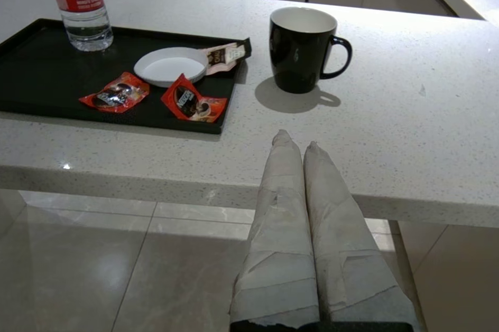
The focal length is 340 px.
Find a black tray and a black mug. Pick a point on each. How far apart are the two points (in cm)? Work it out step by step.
Black tray: pixel (33, 78), depth ≈ 45.2 cm
Black mug: pixel (303, 47), depth ≈ 42.7 cm
Offset across the image ≈ 36.0 cm
Depth offset = 45.2 − 42.7 = 2.5 cm
Straight-line distance = √(offset across the image² + depth offset²) = √(36.0² + 2.5²) = 36.1 cm
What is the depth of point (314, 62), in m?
0.45
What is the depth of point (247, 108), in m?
0.45
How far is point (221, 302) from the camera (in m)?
1.13
